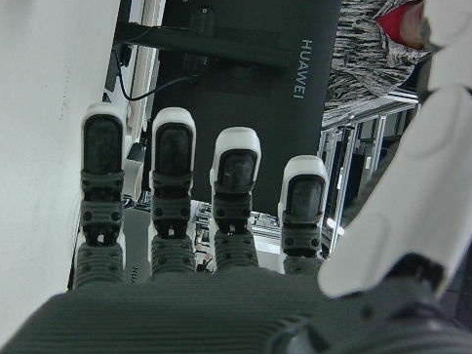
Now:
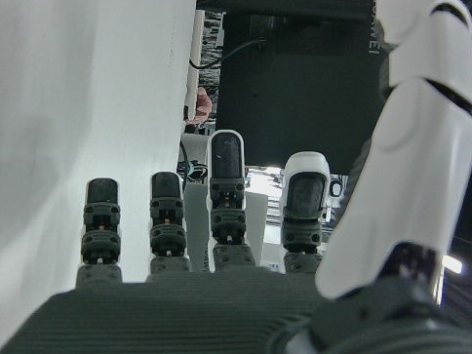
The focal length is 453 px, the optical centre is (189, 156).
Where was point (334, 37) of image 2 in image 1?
[262, 79]
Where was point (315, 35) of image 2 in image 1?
[244, 76]
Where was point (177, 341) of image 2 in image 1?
on the gripper
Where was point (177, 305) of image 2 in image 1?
on the gripper
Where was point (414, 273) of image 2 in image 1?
on the gripper
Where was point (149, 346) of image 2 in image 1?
on the gripper
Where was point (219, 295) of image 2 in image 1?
on the gripper
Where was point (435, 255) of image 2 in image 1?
on the gripper
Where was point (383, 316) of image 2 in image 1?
on the gripper
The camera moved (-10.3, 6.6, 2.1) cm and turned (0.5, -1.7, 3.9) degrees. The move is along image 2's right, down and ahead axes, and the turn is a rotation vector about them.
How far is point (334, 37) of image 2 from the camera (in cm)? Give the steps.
Same point in image 1: (262, 79)
Lens distortion: small
Corrected for the turn = (262, 79) rotated by (-0.5, 1.7, -3.9) degrees = (270, 77)
Parallax in x = 270 - 334 = -64 px
Pixels from centre = 270 - 189 = 81 px
Depth = (focal length * move right - pixels from centre * move ahead) / parallax = (453 * (-10.3) - 81 * 2.1) / (-64) = (-4665.9 - 170.1) / (-64) = -4836 / (-64) = 75.6 cm
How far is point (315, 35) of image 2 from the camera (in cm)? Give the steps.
Same point in image 1: (244, 76)
Lens distortion: small
Corrected for the turn = (244, 76) rotated by (-0.5, 1.7, -3.9) degrees = (252, 76)
Parallax in x = 252 - 315 = -63 px
Pixels from centre = 252 - 189 = 63 px
Depth = (focal length * move right - pixels from centre * move ahead) / parallax = (453 * (-10.3) - 63 * 2.1) / (-63) = (-4665.9 - 132.3) / (-63) = -4798.2 / (-63) = 76.2 cm
